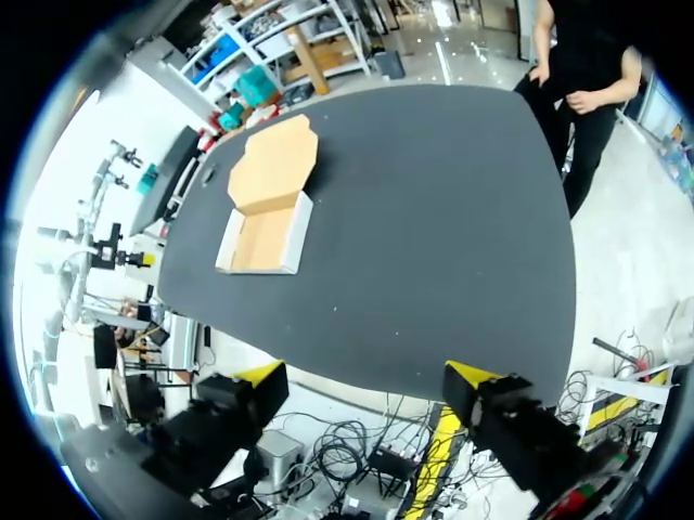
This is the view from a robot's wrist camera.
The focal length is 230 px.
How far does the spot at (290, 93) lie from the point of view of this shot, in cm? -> approximately 195.6 cm
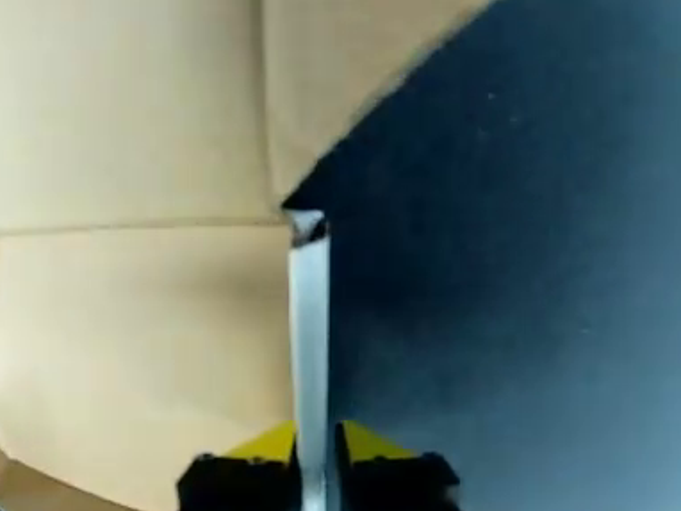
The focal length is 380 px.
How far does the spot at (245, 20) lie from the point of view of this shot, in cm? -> approximately 7.4 cm
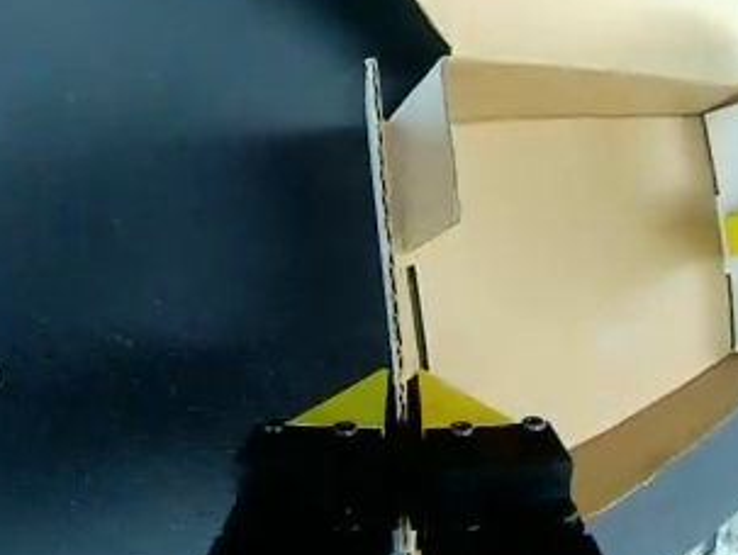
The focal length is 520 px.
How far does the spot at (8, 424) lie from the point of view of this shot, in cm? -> approximately 12.2 cm
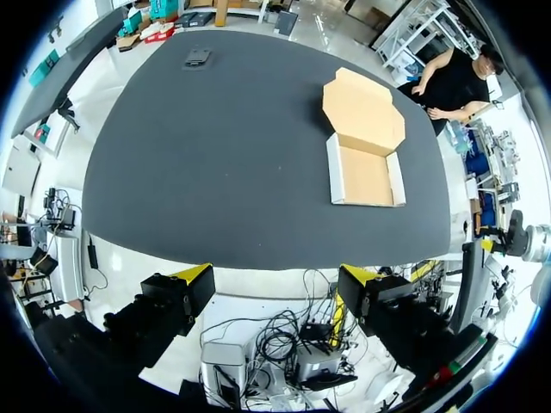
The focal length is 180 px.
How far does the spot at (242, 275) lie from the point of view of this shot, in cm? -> approximately 93.5 cm
